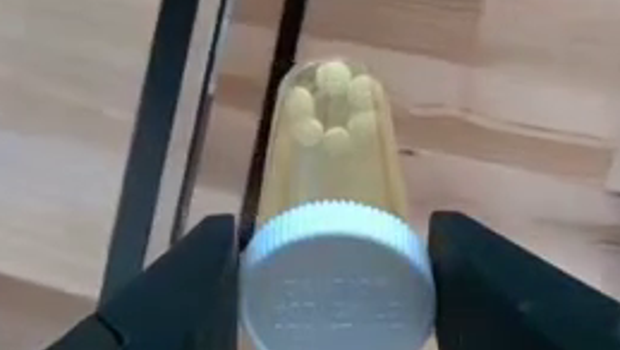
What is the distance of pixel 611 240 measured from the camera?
384 millimetres

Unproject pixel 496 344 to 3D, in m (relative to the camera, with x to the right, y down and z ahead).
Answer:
(0.019, 0.017, 0.084)

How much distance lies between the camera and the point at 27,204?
0.847 ft

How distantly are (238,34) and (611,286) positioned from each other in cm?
22.1

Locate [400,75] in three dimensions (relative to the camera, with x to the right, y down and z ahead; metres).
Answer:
(0.045, -0.050, 0.388)

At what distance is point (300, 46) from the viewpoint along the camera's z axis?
0.392 metres

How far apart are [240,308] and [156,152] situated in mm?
129

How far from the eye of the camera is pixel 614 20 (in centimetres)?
37.4

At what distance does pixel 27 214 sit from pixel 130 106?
5.2 cm

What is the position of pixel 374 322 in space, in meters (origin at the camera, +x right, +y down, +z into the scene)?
(0.008, 0.019, 0.105)

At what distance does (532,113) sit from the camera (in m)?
0.383

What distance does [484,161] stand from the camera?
1.272 ft

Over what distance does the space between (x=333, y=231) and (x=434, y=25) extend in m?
0.303

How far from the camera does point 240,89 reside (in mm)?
397

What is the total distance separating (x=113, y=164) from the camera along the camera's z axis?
0.830 ft

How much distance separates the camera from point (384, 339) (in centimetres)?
10.6
